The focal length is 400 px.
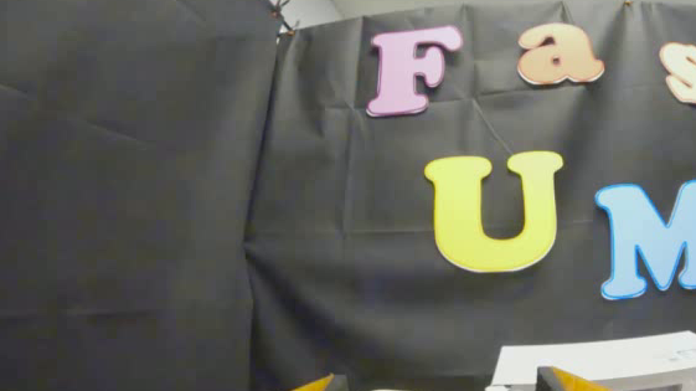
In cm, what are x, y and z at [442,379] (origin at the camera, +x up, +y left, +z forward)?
(-49.2, -20.0, 82.2)

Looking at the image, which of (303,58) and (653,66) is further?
(303,58)

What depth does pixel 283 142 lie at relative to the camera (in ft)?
3.771

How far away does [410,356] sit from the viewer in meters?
0.858

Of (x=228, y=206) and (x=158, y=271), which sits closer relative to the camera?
(x=158, y=271)

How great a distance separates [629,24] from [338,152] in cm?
104.2

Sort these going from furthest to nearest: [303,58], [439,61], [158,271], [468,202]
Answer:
[303,58] > [439,61] > [468,202] > [158,271]

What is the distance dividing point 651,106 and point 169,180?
49.40 inches

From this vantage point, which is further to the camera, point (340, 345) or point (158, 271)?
point (340, 345)

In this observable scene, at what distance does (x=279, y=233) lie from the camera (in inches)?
41.44

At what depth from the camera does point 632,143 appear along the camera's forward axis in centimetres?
82.1

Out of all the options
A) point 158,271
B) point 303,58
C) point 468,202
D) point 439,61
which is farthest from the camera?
point 303,58

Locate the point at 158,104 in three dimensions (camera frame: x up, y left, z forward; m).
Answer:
(0.233, 0.455, 0.835)

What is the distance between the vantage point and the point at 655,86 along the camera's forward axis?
834mm

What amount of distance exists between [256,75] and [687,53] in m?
1.370

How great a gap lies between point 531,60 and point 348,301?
36.10 inches

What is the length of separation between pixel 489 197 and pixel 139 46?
37.09 inches

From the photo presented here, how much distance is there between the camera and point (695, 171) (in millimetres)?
731

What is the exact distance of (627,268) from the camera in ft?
2.441

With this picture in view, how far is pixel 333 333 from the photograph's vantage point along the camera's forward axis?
93.0 centimetres

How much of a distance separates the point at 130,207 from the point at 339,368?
0.640m

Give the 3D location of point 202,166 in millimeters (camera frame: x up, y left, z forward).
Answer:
(79, 367, 947)

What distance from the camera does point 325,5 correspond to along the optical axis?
8.500 feet
